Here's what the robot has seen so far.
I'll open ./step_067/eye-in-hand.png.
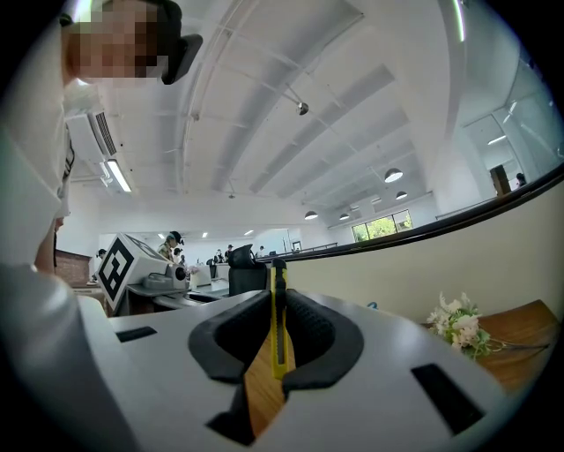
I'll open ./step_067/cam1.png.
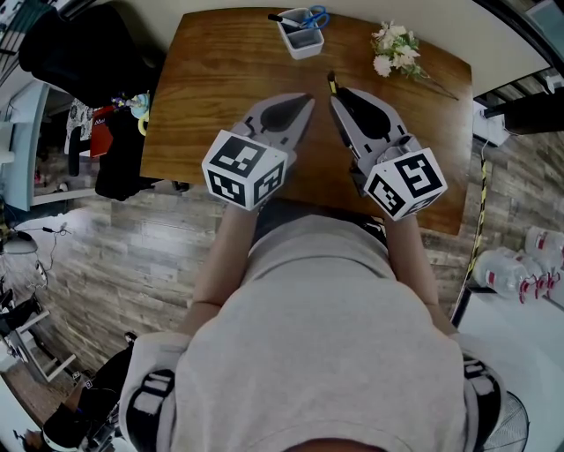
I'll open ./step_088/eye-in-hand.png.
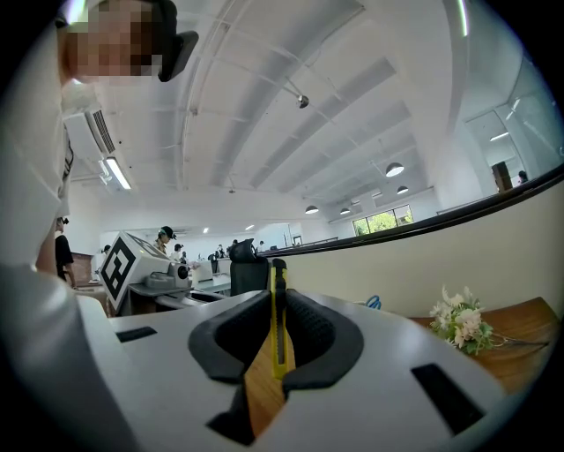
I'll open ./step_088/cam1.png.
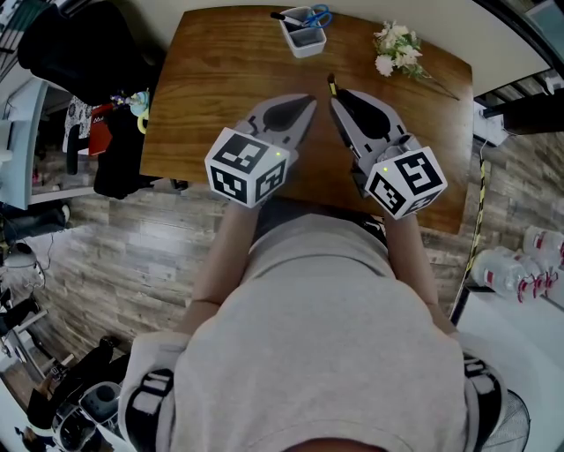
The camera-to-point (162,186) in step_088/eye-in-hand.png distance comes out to 3.2 metres.
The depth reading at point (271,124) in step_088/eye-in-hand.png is 2.6 metres.
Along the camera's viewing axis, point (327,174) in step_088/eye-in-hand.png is 4.6 metres out.
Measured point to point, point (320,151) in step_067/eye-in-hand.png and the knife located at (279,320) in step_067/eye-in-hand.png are 4.2 metres apart.
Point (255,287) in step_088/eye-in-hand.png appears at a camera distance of 0.8 metres.
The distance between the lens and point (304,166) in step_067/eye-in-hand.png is 4.0 metres.
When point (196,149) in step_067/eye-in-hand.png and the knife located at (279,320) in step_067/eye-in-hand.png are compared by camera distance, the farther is point (196,149) in step_067/eye-in-hand.png.
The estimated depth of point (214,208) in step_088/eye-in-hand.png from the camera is 4.2 metres.
